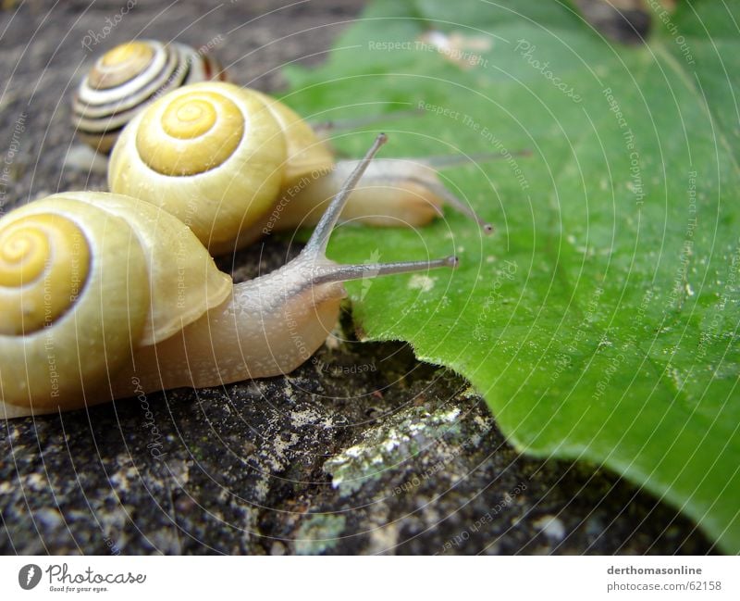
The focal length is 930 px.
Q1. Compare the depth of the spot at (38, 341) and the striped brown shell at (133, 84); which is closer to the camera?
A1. Looks like the spot at (38, 341).

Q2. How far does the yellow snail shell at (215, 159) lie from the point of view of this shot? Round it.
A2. Roughly 0.09 metres from the viewpoint.

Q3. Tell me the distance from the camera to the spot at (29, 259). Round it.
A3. The camera is 0.08 metres from the spot at (29, 259).

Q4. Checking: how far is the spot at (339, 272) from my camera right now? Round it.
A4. Approximately 0.09 metres.

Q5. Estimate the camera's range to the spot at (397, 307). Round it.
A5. Approximately 0.09 metres.

